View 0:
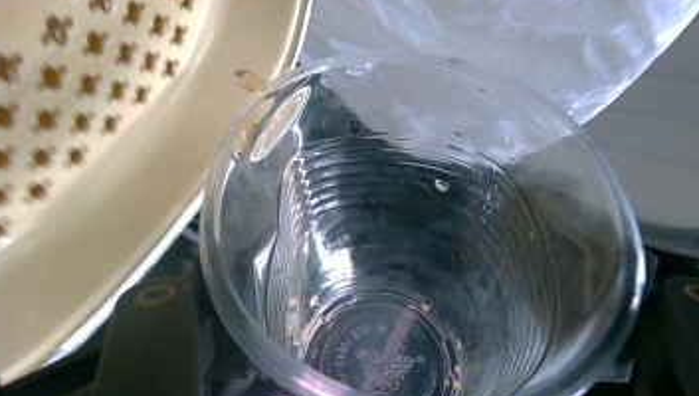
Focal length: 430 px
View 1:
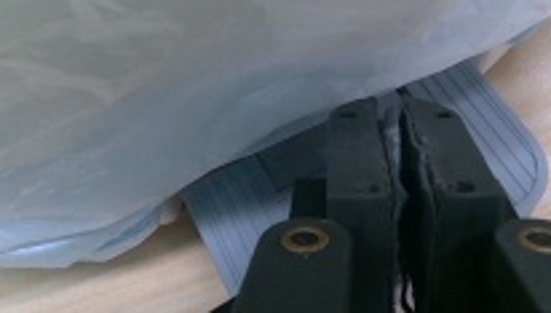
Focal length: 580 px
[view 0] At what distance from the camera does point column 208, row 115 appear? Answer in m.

~0.148 m

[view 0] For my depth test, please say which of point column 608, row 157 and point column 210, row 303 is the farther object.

point column 608, row 157

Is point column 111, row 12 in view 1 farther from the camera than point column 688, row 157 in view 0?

no

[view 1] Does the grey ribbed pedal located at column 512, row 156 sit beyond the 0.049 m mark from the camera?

yes

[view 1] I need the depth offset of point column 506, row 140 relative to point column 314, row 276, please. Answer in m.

~0.054 m

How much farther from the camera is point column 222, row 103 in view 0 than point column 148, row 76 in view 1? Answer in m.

0.074 m

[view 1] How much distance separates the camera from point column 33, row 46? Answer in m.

~0.064 m

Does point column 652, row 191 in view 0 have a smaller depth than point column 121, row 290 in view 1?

no

